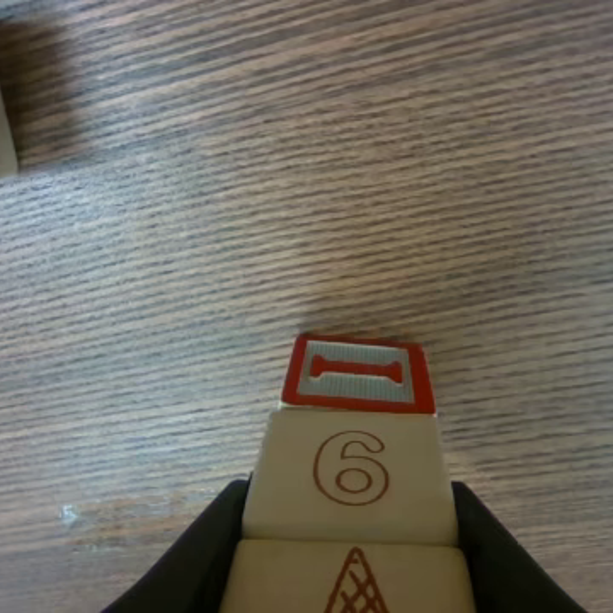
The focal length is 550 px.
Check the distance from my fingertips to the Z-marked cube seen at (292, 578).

1.0 inches.

